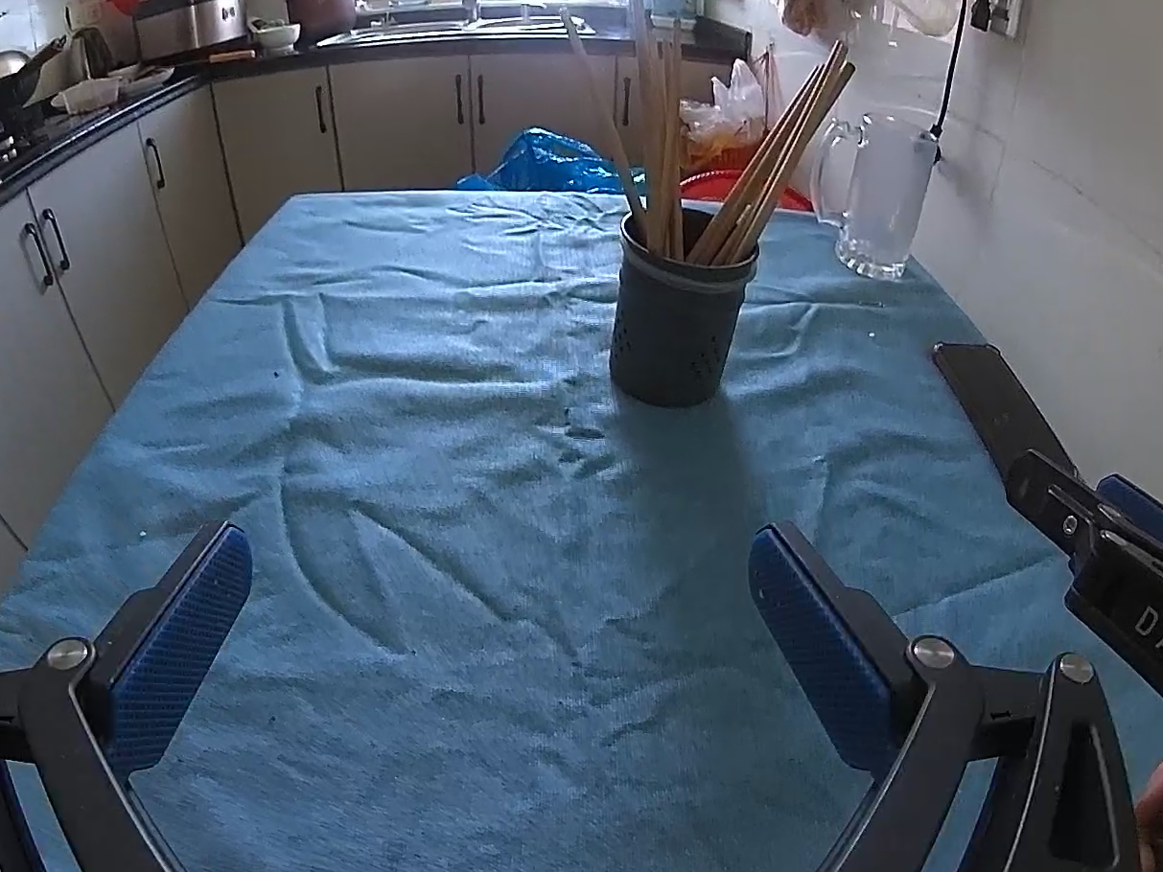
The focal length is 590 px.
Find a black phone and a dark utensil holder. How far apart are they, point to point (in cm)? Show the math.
Black phone: pixel (998, 405), depth ≈ 33.2 cm
Dark utensil holder: pixel (674, 328), depth ≈ 32.3 cm
Offset in the image plane ≈ 28.9 cm
Depth offset = 33.2 − 32.3 = 0.9 cm
Total distance = √(offset in the image plane² + depth offset²) = √(28.9² + 0.9²) = 28.9 cm
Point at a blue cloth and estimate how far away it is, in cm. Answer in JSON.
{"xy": [503, 704], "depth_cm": 21.2}
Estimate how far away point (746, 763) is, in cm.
18.2
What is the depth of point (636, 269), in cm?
32.1
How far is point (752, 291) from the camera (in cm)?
46.9
